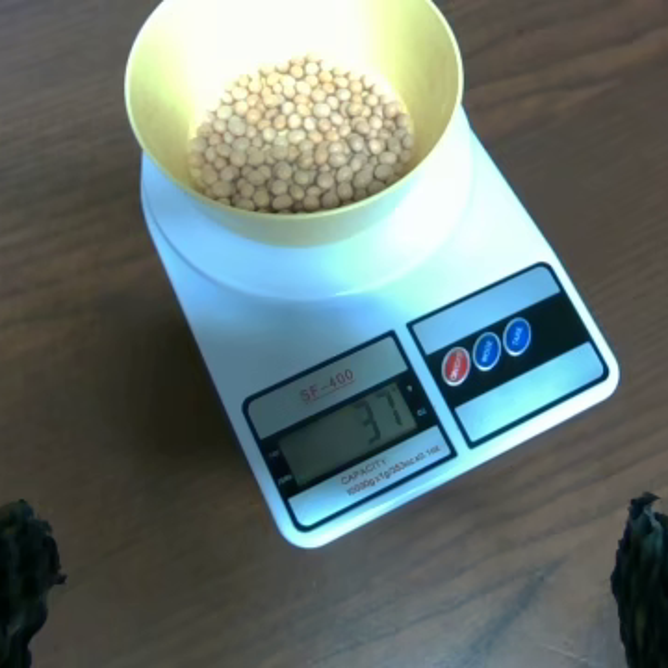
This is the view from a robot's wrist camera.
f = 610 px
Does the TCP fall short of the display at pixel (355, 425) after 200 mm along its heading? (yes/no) No.
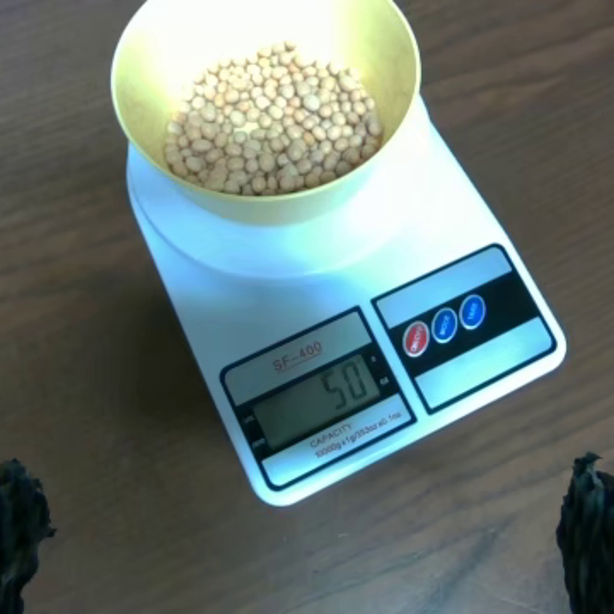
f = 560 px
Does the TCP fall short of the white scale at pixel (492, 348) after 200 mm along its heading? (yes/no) No.
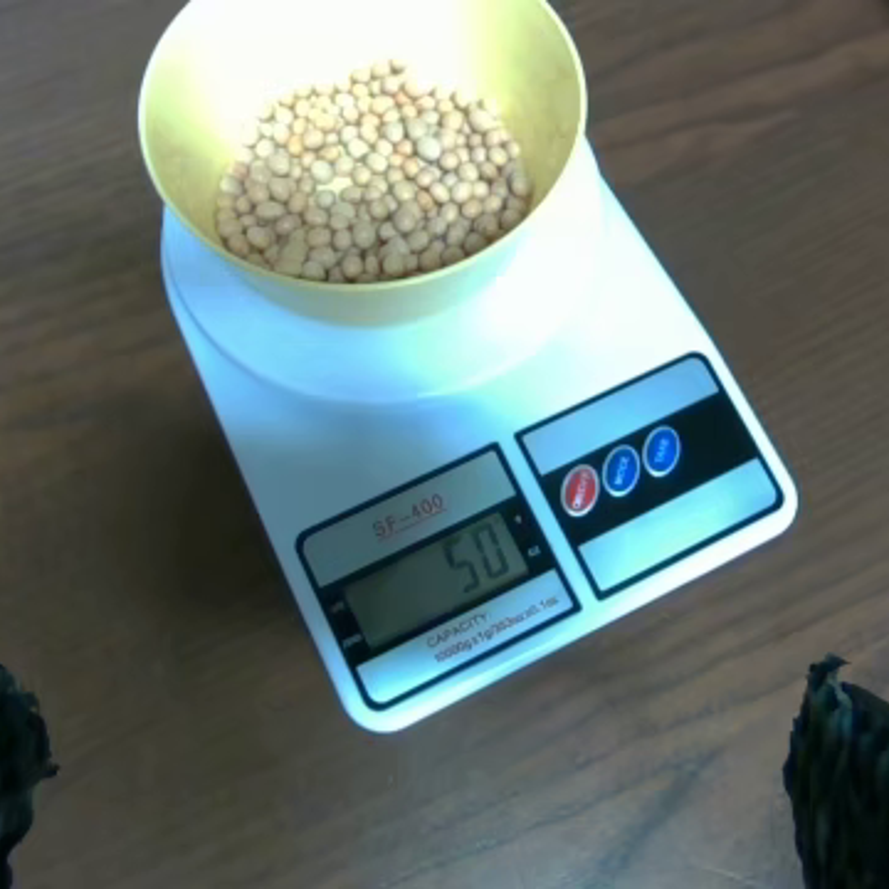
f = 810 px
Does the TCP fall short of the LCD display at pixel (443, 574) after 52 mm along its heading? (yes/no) Yes.
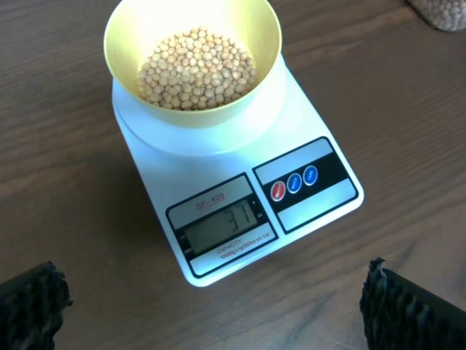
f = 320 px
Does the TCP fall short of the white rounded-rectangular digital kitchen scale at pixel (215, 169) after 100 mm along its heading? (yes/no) Yes.
